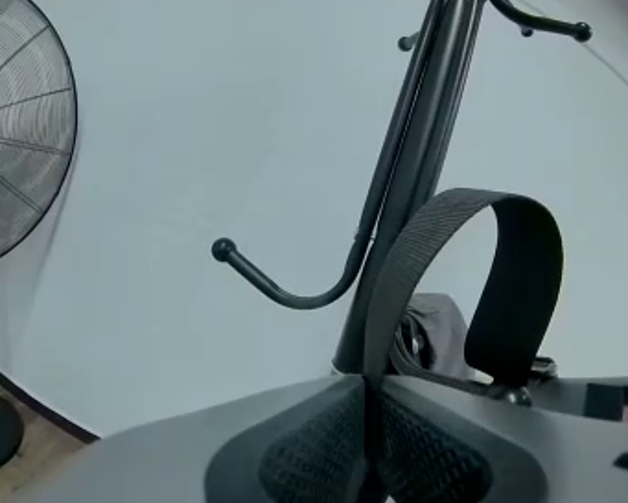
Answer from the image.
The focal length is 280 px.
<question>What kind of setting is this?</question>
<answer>It is indoors, in front of a plain, pale wall, with a bit of brownish floor showing at the lower left.</answer>
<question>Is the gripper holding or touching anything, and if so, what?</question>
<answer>It seems to be touching a black strap, perhaps gripping it.</answer>
<question>Camera distance of the white wall at (x=181, y=105)? Roughly is fine.</question>
<answer>0.75 meters</answer>
<question>camera to the spot at (x=129, y=350) distance pls
Roughly is fine.</question>
<answer>0.83 meters</answer>
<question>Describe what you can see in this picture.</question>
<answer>A dark metal stand with curved, ball-tipped hooks leans across the view in front of a pale wall, with a loop of black strap and a bit of grey fabric near it. Part of a large round fan with a wire guard shows at the left edge. The gripper's grey body and dark textured fingers fill the bottom of the frame.</answer>
<question>What is the Euclidean distance between the white wall at (x=181, y=105) and the spot at (x=488, y=150)? Roughly is fine.</question>
<answer>0.96 meters</answer>
<question>please estimate depth for the spot at (x=488, y=150)
Roughly is fine.</question>
<answer>0.75 meters</answer>
